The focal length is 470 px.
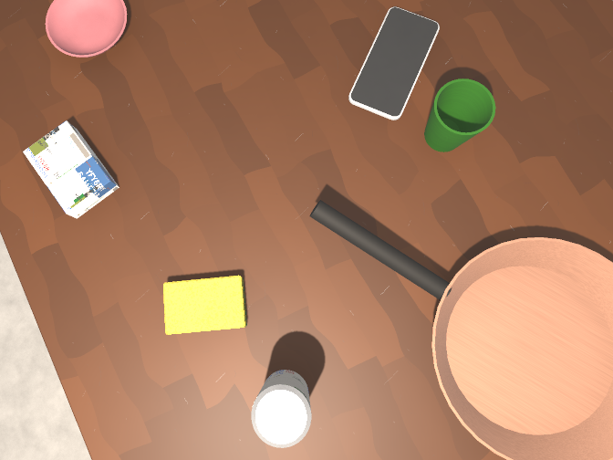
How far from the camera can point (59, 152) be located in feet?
1.84

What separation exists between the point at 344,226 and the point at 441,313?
0.14m

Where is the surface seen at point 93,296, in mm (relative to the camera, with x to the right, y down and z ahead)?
(-259, 80, 561)

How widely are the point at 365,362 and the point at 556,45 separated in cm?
47.0

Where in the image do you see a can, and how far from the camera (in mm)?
(282, 410), 414 mm

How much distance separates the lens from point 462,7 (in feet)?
2.09

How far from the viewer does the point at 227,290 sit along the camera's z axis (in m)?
0.54

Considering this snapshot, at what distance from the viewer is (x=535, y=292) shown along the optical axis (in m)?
0.57

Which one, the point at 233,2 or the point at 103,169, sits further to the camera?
the point at 233,2

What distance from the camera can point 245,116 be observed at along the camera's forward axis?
606 millimetres

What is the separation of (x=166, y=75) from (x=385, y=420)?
0.51 metres

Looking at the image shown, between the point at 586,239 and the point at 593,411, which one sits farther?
the point at 586,239

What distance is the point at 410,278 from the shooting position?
525mm

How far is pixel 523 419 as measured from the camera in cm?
54.0

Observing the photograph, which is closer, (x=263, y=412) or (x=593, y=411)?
(x=263, y=412)

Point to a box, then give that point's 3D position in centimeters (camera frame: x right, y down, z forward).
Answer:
[70,170], at (-28.6, -7.3, 55.8)

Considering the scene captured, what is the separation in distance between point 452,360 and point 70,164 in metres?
0.51

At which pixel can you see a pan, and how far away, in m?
(538, 346), 0.555 m

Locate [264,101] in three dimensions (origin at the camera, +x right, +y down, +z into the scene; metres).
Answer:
(-0.056, -0.165, 0.610)

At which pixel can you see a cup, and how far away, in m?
[459, 113], 0.586 m

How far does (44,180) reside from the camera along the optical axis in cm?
55.5
